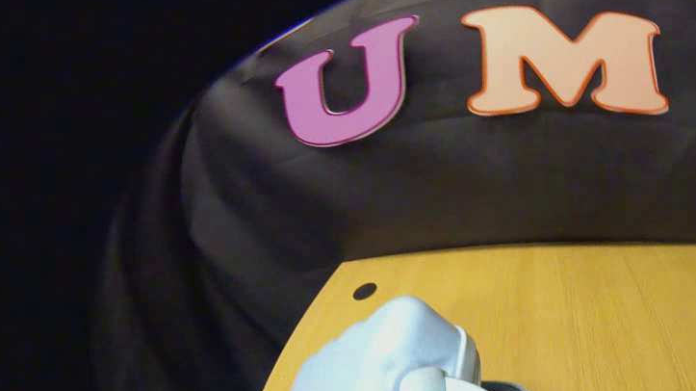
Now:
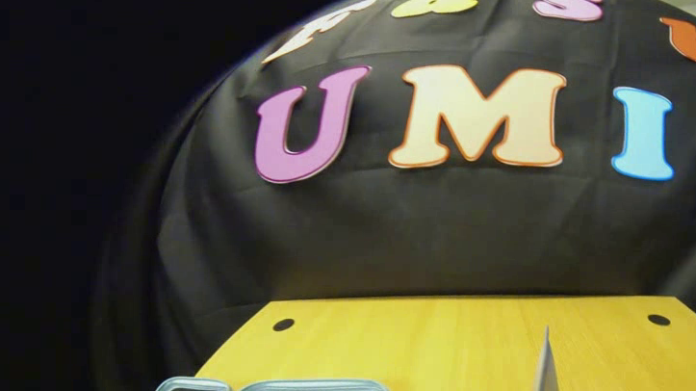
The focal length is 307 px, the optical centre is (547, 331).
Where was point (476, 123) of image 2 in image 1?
[568, 67]
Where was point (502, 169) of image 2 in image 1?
[604, 116]
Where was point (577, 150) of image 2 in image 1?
[682, 99]
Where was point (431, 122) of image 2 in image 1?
[513, 66]
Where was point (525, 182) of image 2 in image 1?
[629, 129]
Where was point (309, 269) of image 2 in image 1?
[384, 228]
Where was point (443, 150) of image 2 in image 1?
[533, 95]
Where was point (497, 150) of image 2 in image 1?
[596, 95]
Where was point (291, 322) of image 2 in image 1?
[373, 286]
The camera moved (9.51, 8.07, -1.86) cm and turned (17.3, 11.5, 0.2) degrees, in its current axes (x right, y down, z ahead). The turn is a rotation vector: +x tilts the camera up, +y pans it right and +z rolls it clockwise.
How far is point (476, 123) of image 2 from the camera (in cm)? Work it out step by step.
In image 1: (568, 67)
Lens distortion: too large to triangulate
Depth by eye ~ 46.2 cm
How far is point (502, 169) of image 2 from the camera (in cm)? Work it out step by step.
In image 1: (604, 116)
Lens distortion: too large to triangulate
Depth by eye ~ 54.0 cm
